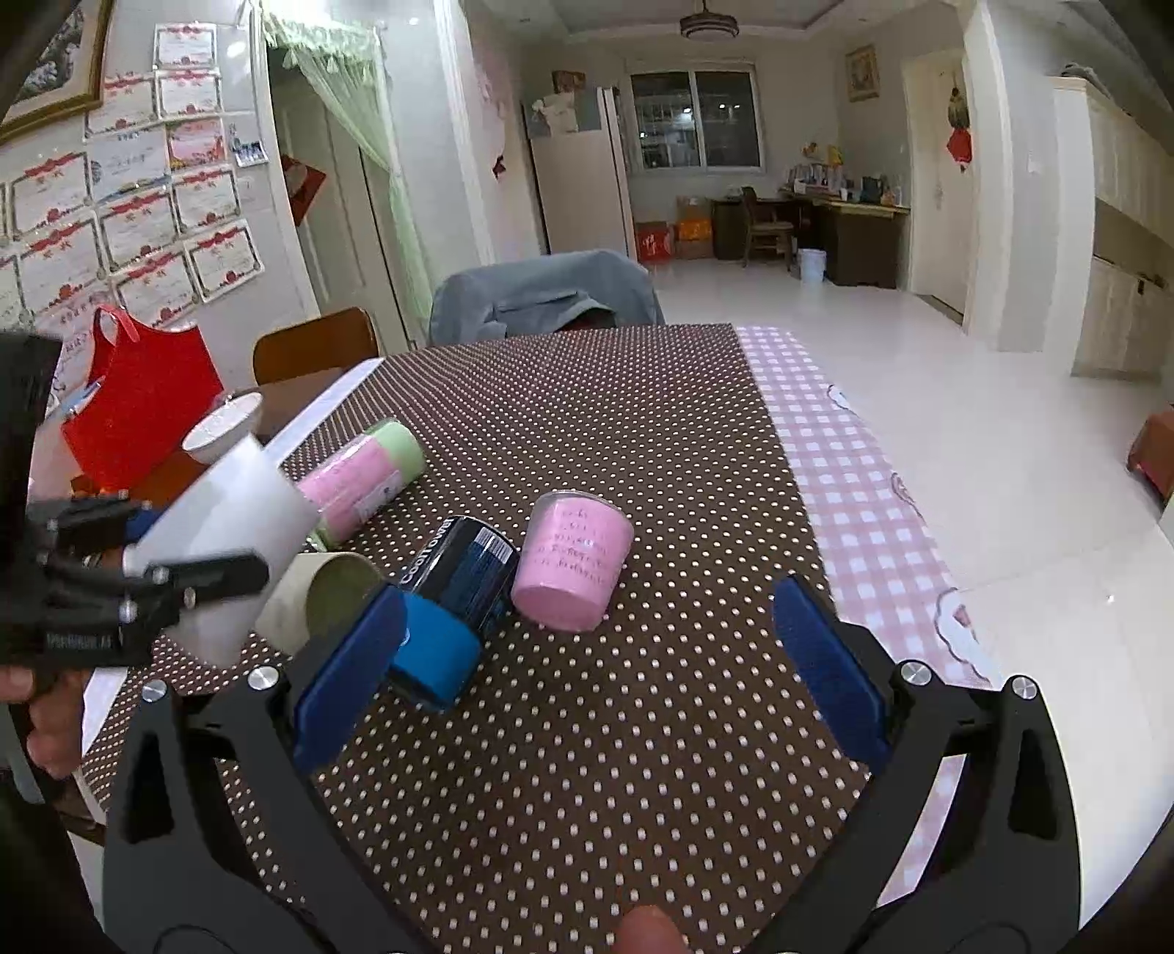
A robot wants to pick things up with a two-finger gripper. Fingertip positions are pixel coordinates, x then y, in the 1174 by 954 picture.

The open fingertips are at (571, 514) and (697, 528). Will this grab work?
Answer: No

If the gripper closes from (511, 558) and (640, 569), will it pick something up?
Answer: No

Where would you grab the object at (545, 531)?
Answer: [[521, 529], [643, 550]]

